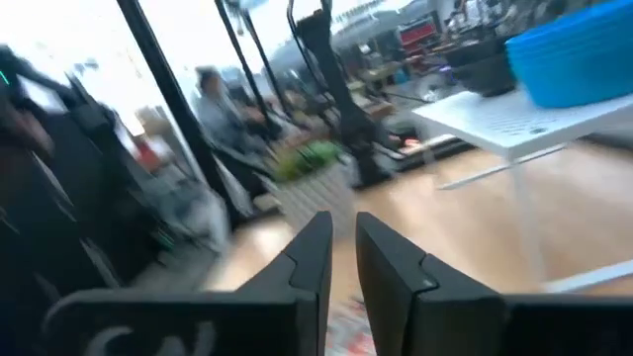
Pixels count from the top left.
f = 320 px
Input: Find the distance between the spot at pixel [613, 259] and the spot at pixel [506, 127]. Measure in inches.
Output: 6.7
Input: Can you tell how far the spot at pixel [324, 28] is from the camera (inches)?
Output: 27.6
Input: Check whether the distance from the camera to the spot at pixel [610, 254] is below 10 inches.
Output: No.
